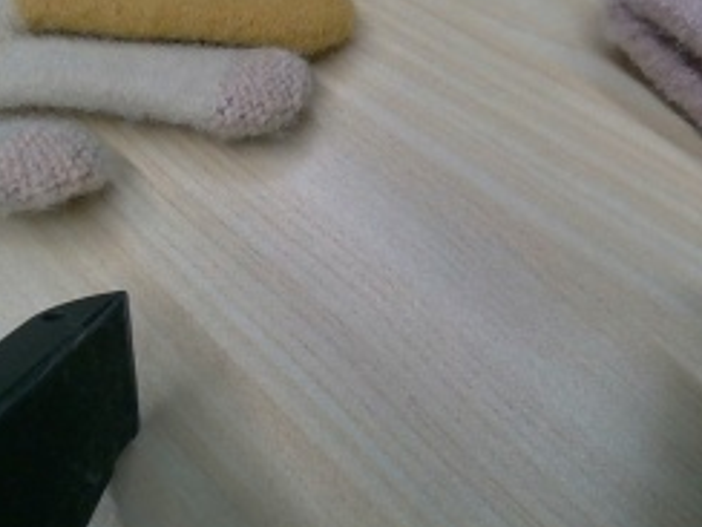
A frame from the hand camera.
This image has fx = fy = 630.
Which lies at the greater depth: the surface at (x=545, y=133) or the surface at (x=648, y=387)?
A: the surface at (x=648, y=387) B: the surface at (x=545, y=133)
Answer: B: the surface at (x=545, y=133)
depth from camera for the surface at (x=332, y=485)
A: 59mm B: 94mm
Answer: B: 94mm
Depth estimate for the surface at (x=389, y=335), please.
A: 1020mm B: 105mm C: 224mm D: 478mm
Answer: B: 105mm
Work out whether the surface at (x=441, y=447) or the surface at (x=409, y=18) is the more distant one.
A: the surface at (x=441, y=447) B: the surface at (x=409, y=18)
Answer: B: the surface at (x=409, y=18)
